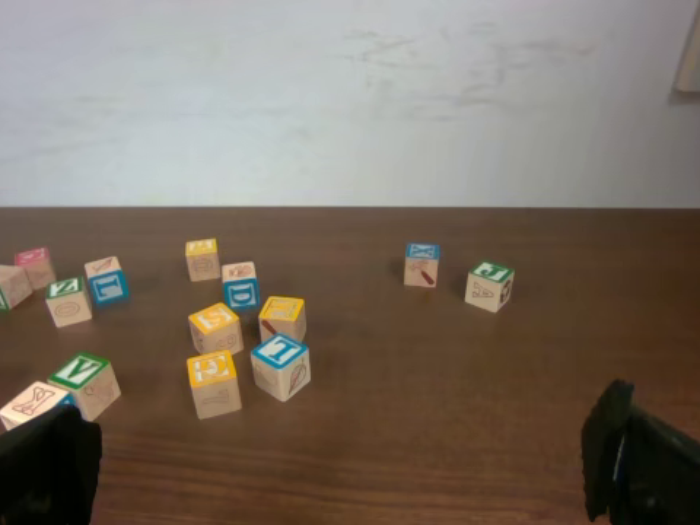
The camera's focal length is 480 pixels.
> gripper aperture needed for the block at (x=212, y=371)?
3.0 centimeters
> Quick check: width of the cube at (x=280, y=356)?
4.4 centimeters
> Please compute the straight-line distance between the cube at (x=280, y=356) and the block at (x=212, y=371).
4.7 centimeters
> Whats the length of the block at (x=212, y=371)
4.2 centimeters
